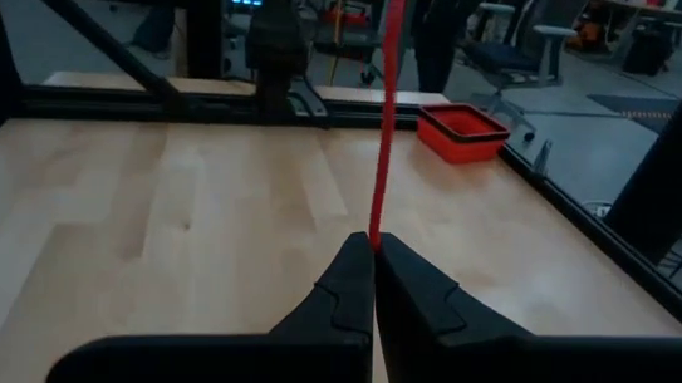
foreground pick, pixel [578, 145] vs pixel [216, 278]: pixel [216, 278]
foreground pick, pixel [436, 211] vs pixel [309, 269]: pixel [309, 269]
foreground pick, pixel [558, 245] vs pixel [550, 94]: pixel [558, 245]
